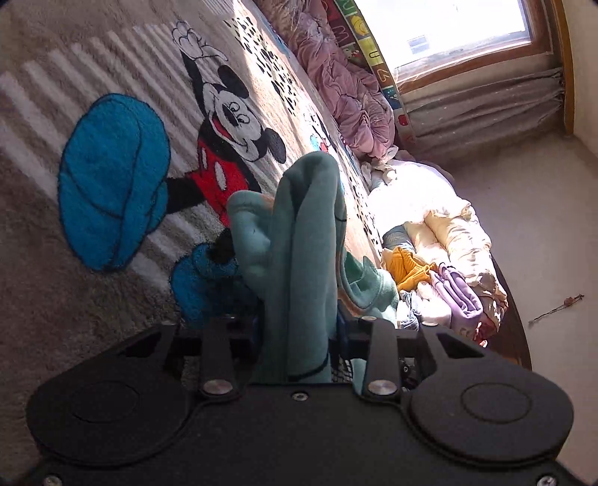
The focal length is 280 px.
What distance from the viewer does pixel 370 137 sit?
4.281ft

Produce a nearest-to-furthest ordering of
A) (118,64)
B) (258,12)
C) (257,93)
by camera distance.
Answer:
1. (118,64)
2. (257,93)
3. (258,12)

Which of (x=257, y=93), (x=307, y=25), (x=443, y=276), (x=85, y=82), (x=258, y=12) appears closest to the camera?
(x=85, y=82)

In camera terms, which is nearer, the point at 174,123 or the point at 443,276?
the point at 174,123

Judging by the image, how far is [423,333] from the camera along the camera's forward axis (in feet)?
0.28

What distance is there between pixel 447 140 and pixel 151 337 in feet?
6.68

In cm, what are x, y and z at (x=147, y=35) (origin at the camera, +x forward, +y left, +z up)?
(17.9, 14.5, 19.4)

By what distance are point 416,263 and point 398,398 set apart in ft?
2.47

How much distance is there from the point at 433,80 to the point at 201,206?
181.4cm

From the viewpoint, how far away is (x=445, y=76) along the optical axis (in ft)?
4.49

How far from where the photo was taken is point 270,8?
0.83 meters

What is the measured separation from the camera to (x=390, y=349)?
0.251ft

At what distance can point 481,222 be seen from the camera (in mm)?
1509

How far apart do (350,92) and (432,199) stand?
0.70m

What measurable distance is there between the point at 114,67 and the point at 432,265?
75.5cm

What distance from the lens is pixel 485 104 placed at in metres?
1.42

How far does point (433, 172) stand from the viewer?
4.187 ft

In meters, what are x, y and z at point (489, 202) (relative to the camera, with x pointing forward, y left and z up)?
(1.548, -1.271, 0.262)

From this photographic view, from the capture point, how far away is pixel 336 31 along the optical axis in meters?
1.21

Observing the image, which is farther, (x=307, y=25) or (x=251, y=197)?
(x=307, y=25)

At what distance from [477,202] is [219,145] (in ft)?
6.10

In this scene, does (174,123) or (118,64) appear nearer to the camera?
(118,64)

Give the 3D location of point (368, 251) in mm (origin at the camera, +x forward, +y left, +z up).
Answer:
(730, -181, -26)
